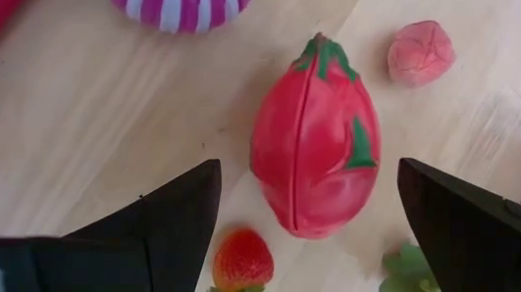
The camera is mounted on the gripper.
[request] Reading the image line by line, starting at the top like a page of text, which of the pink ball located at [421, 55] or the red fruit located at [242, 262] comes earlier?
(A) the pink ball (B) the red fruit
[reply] (A)
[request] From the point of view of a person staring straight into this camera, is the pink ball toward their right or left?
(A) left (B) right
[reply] (A)
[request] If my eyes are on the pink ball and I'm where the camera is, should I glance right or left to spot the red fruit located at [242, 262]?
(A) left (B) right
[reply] (A)
